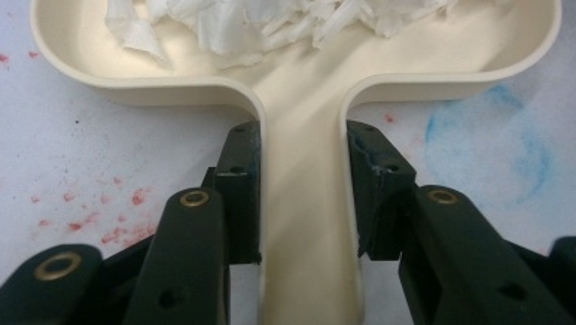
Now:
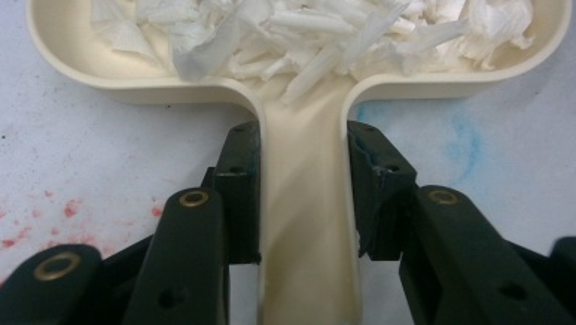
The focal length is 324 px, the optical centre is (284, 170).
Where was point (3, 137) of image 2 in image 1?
[76, 122]
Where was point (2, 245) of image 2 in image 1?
[68, 228]
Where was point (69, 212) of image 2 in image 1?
[137, 200]
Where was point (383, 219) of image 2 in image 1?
on the gripper
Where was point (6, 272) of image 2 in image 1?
hidden
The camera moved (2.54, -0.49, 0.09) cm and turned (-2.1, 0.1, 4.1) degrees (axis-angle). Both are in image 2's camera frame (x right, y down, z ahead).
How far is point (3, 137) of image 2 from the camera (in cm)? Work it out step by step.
Same point in image 1: (76, 122)
Lens distortion: small
Corrected for the turn = (76, 122) rotated by (2.1, -0.1, -4.1) degrees = (71, 125)
Parallax in x = 71 − 3 = 68 px
Pixels from centre = 71 − 284 = -213 px
Depth = (focal length × move right − pixels from centre × move ahead) / parallax = (324 × 2.54 − (-213) × 0.09) / 68 = (822.96 − (-19.17)) / 68 = 842.13 / 68 = 12.4 cm
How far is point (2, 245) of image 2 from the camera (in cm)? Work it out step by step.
Same point in image 1: (68, 228)
Lens distortion: small
Corrected for the turn = (68, 228) rotated by (2.1, -0.1, -4.1) degrees = (73, 231)
Parallax in x = 73 − 2 = 71 px
Pixels from centre = 73 − 284 = -211 px
Depth = (focal length × move right − pixels from centre × move ahead) / parallax = (324 × 2.54 − (-211) × 0.09) / 71 = (822.96 − (-18.99)) / 71 = 841.95 / 71 = 11.9 cm
